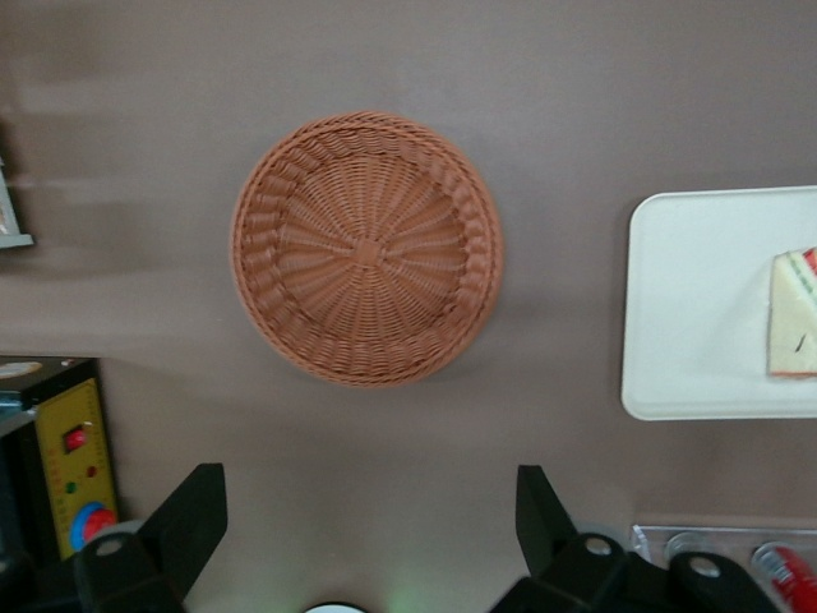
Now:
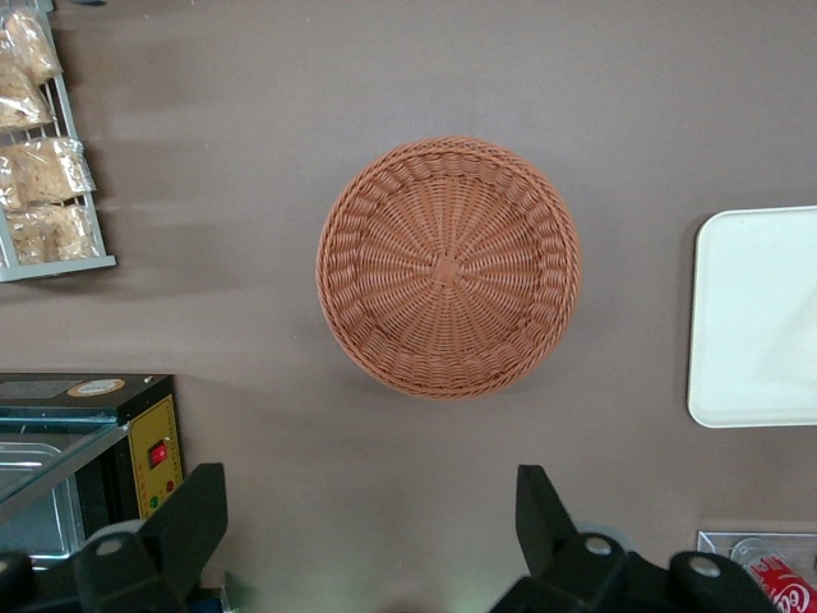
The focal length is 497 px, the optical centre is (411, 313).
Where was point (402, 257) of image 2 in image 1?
[322, 238]
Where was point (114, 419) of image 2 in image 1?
[17, 403]
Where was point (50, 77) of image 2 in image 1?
out of view
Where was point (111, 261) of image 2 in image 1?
[27, 240]
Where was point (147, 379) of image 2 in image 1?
[66, 363]
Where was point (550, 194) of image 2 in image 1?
[469, 174]
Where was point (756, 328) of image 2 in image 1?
[692, 317]
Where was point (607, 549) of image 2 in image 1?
on the gripper
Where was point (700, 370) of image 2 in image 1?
[634, 361]
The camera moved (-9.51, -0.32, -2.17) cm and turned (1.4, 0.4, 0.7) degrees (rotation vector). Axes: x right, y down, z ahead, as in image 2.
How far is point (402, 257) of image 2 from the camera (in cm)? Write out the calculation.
In image 1: (322, 238)
Lens distortion: small
Corrected for the turn = (322, 238) rotated by (-1.4, -0.4, -0.7) degrees = (318, 251)
Shift in x = 318 - 402 = -84 px
Pixels from centre = 318 - 411 = -93 px
Depth = (focal length * move right - pixels from centre * move ahead) / shift = (497 * (-9.51) - (-93) * (-2.17)) / (-84) = (-4726.47 - 201.81) / (-84) = -4928.28 / (-84) = 58.7 cm
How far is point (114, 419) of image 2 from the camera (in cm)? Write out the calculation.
In image 1: (17, 403)
Lens distortion: small
Corrected for the turn = (17, 403) rotated by (-1.4, -0.4, -0.7) degrees = (11, 421)
Shift in x = 11 - 114 = -103 px
Pixels from centre = 11 - 411 = -400 px
Depth = (focal length * move right - pixels from centre * move ahead) / shift = (497 * (-9.51) - (-400) * (-2.17)) / (-103) = (-4726.47 - 868) / (-103) = -5594.47 / (-103) = 54.3 cm
